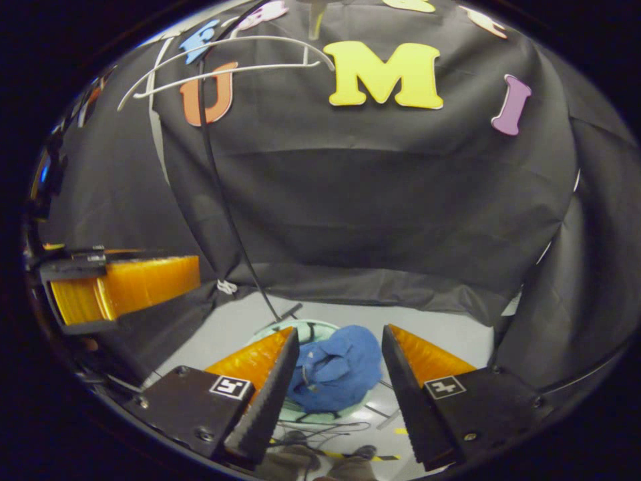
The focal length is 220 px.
Query: Please tell me the depth of point column 362, row 135 as seen from the camera. [centimeters]
Result: 60.1
Query: What is the direct line distance between point column 338, row 198 and point column 442, row 331? [centimeters]
Result: 103.9
Query: camera to point column 274, row 263 distance pls
[centimeters]
Result: 108.1
Query: Which is the far one, point column 253, row 122 or point column 338, row 198?
Result: point column 338, row 198
Query: closest to cam between point column 442, row 331 and point column 282, row 155?
Result: point column 282, row 155
